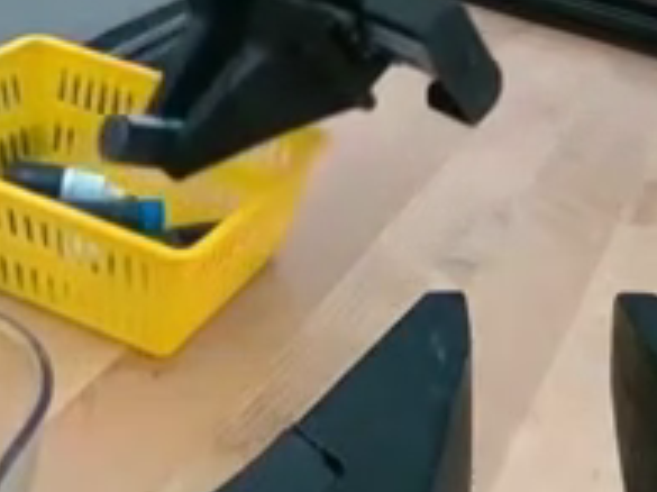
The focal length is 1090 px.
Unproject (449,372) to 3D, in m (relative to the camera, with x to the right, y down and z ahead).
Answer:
(0.010, 0.010, 0.087)

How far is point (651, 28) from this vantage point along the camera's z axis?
72.0 cm

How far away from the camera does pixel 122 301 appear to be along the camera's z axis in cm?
39.8

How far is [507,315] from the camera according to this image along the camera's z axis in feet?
1.50

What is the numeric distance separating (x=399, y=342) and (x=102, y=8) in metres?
2.76

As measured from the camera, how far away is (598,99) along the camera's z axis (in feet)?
2.13

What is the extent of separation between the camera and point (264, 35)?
391 mm

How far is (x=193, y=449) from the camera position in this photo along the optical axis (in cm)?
37.8

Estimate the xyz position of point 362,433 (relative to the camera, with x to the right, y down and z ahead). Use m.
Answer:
(0.003, 0.013, 0.077)

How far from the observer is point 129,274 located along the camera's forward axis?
0.39m

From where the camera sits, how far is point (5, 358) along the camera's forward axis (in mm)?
407

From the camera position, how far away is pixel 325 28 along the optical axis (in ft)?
1.24

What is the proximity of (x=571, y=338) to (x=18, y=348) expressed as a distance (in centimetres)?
21.4

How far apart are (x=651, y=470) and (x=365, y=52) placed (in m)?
0.31

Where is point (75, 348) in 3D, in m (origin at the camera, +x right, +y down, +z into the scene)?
(-0.090, 0.036, 0.412)
